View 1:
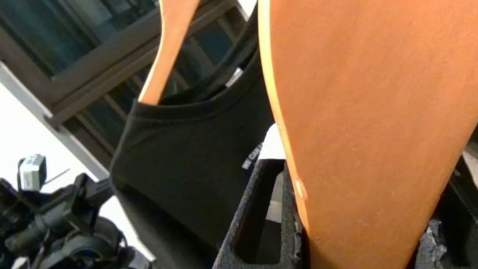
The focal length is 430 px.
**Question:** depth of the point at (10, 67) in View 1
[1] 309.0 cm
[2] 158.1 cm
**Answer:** 2

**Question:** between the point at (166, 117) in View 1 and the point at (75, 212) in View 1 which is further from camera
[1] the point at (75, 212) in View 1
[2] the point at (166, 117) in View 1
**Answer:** 1

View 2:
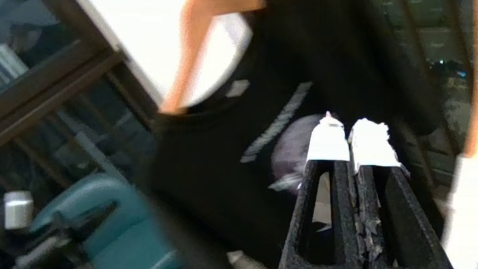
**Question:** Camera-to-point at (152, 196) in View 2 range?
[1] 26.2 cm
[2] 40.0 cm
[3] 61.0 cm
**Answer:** 3

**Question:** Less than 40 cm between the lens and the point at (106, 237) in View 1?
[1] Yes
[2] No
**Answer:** 2

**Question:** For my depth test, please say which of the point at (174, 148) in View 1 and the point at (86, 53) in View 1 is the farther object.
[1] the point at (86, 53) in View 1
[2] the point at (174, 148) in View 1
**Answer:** 1

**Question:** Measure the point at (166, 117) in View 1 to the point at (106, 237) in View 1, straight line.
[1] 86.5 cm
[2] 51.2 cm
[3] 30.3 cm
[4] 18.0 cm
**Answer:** 3

